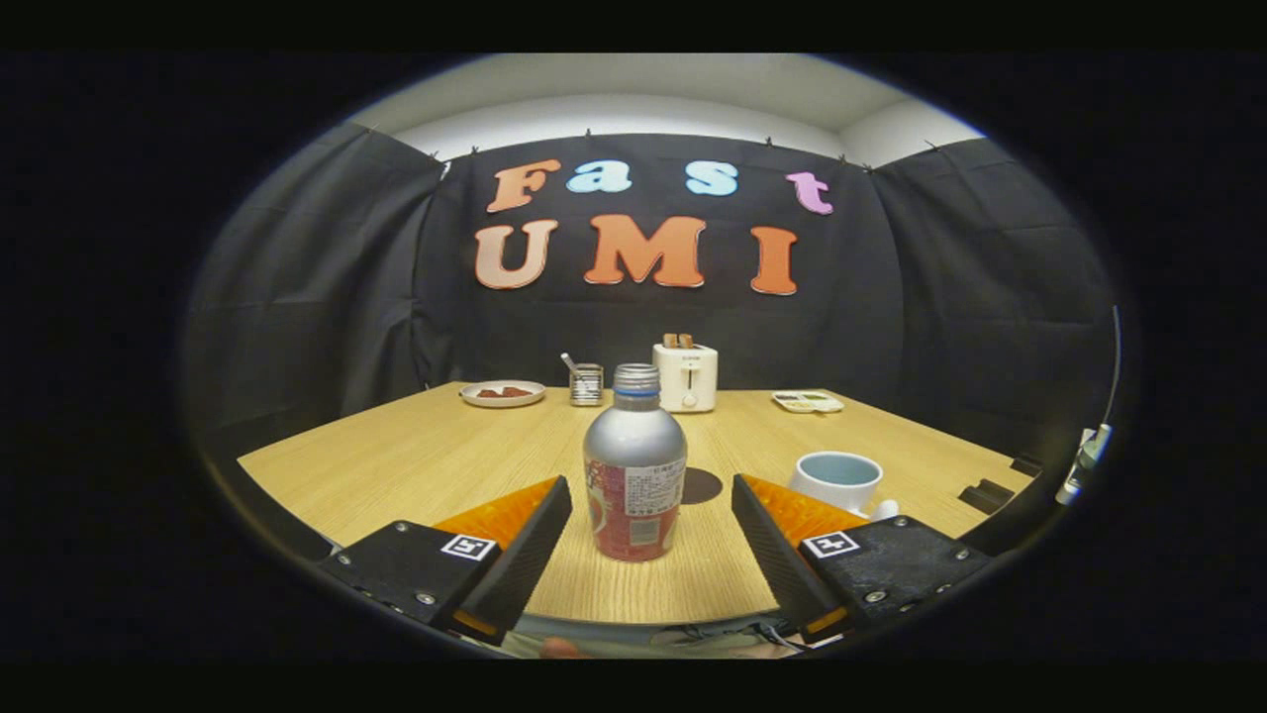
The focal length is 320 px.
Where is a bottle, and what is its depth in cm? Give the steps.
Position in the image: (634, 465)
Endpoints: (584, 462), (686, 462)
Size in the image = 686 − 584 = 102 px
Physical size ≈ 6.2 cm
Depth = focal length × physical size / size in the image = 320 × 6.2 / 102 = 19.5 cm
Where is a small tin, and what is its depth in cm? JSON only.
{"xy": [586, 384], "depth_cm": 67.1}
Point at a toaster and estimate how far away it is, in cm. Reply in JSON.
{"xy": [685, 376], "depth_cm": 62.9}
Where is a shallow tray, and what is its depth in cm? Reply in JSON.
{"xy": [808, 401], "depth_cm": 68.7}
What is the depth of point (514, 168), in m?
0.82
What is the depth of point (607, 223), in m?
0.85
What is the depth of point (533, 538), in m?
0.09
